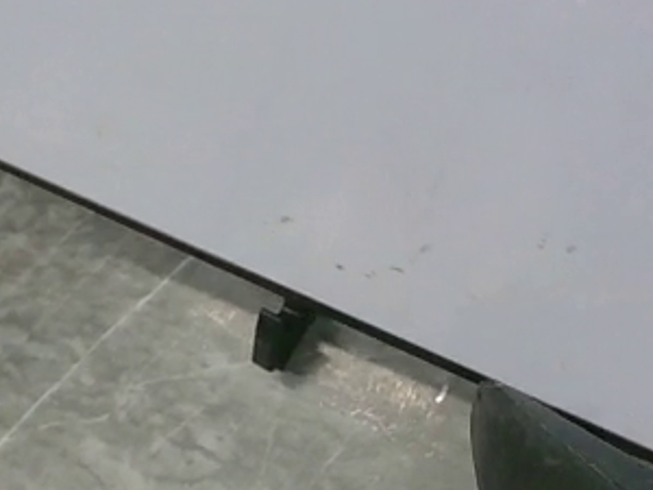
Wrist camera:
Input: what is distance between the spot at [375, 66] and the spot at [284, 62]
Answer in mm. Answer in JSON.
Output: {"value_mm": 39}
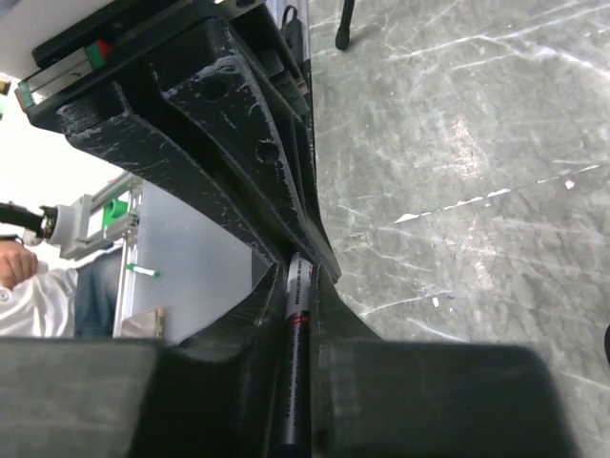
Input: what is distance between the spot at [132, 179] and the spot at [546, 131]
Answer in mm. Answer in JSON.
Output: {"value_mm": 804}
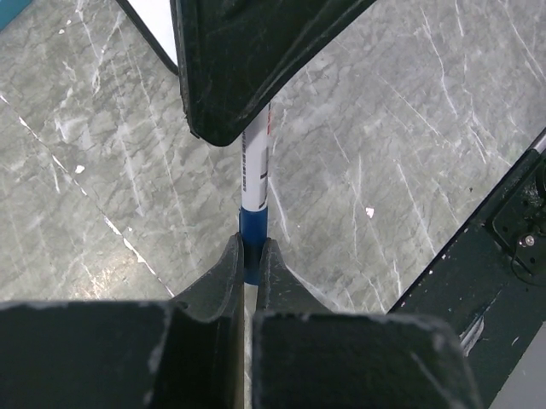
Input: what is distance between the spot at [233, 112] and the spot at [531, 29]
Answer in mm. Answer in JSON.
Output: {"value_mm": 478}
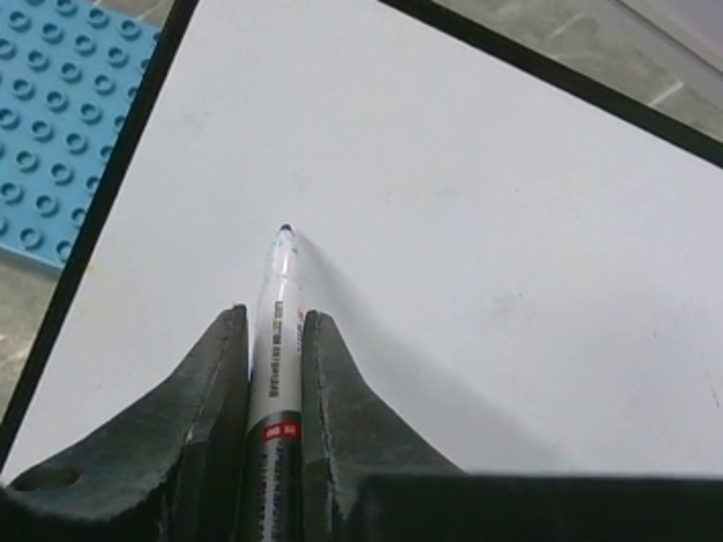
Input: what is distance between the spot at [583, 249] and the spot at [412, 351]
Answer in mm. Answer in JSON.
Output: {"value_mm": 52}
